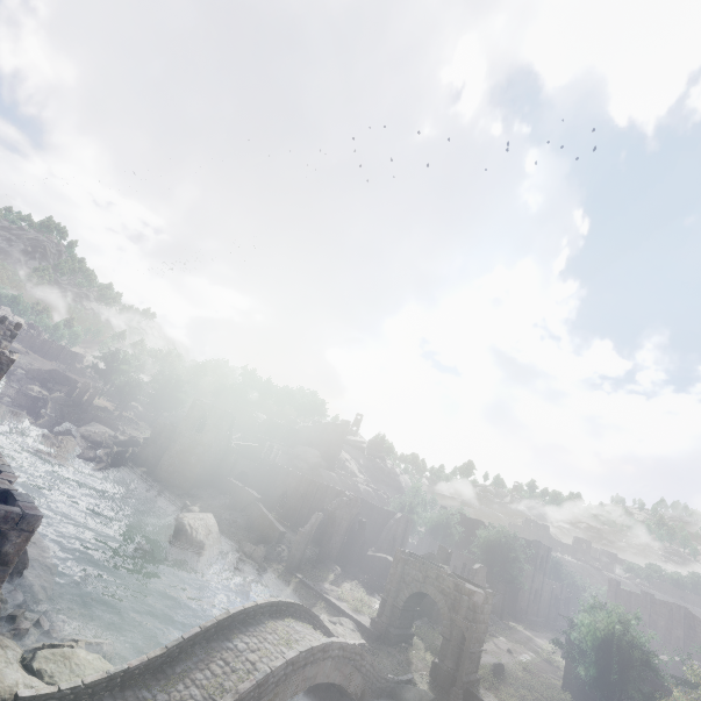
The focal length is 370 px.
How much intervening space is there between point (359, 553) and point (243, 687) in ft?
108

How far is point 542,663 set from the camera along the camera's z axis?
4043cm

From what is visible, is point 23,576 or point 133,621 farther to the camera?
point 133,621

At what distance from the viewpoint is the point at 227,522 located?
42.0 metres

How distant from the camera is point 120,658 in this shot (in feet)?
58.0

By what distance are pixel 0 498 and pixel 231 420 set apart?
50971 mm

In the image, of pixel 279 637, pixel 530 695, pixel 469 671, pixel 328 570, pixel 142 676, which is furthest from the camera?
pixel 328 570

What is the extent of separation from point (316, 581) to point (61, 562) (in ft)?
68.8

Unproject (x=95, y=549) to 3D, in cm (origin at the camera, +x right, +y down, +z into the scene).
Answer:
(-1933, 1523, 2804)

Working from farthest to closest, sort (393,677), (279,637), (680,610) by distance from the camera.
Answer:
(680,610), (393,677), (279,637)

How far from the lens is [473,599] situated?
2630 centimetres

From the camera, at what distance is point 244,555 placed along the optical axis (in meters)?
36.2

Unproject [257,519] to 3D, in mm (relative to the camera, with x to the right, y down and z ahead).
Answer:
(-10687, 19558, 42412)

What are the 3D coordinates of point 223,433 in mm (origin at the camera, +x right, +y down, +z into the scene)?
(-17655, 11762, 51617)

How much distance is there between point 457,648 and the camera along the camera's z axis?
25.3 m

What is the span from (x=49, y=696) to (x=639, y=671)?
3341cm

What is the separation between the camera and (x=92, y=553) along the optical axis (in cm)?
2706

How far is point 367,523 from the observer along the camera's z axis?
182ft

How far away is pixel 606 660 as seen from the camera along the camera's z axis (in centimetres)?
2603

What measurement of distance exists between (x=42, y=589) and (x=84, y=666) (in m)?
7.20

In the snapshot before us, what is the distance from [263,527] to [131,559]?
1455 centimetres

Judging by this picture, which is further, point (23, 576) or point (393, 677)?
point (393, 677)

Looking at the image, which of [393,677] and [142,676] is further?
[393,677]
